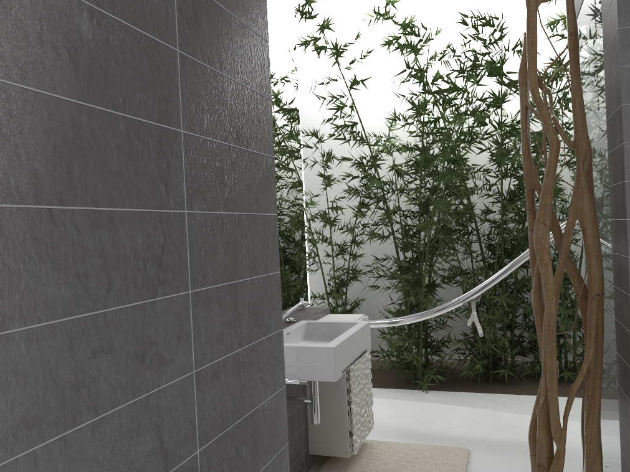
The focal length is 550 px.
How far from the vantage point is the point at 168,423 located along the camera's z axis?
844 mm

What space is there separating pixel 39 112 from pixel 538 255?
6.22 ft

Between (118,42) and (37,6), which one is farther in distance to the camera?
(118,42)

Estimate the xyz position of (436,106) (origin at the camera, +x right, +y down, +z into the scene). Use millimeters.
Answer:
(1357, -1443, 6167)

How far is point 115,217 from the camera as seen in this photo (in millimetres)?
750

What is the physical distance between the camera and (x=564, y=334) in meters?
5.33

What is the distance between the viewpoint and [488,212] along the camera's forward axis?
5456 millimetres

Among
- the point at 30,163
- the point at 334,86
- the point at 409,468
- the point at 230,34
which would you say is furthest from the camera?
the point at 334,86

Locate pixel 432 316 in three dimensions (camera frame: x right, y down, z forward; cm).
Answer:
(81, 56, 384)

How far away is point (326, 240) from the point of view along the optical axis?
599 cm

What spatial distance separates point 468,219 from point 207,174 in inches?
187

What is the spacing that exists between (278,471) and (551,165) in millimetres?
1514

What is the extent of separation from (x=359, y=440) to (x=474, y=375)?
7.98 feet

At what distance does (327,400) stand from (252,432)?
201 centimetres

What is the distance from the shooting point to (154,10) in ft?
2.81

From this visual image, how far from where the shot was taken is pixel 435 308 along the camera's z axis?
151 inches

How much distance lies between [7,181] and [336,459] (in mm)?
2963

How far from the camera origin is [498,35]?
593 centimetres

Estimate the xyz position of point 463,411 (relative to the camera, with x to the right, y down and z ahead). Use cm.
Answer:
(107, 126, 396)

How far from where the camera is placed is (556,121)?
2133mm

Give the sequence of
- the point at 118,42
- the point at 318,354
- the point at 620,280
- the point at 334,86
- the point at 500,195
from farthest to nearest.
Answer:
the point at 334,86 > the point at 500,195 > the point at 318,354 > the point at 620,280 > the point at 118,42

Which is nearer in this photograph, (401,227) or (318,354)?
(318,354)

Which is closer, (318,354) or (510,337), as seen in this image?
(318,354)
